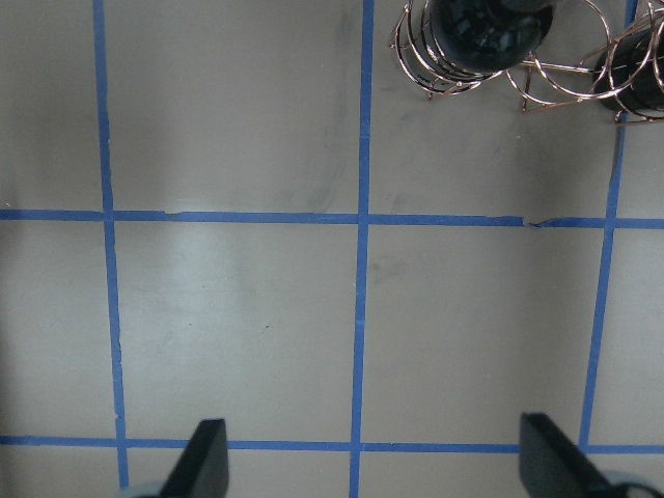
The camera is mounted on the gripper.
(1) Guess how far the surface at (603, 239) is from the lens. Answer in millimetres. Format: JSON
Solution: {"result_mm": 463}
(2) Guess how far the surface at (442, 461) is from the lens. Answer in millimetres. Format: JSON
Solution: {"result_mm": 503}
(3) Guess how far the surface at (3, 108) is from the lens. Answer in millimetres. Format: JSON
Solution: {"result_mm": 442}
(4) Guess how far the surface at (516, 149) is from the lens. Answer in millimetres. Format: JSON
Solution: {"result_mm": 448}
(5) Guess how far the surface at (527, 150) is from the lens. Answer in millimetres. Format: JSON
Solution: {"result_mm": 449}
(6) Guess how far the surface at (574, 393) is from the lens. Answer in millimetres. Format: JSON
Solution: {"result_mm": 491}
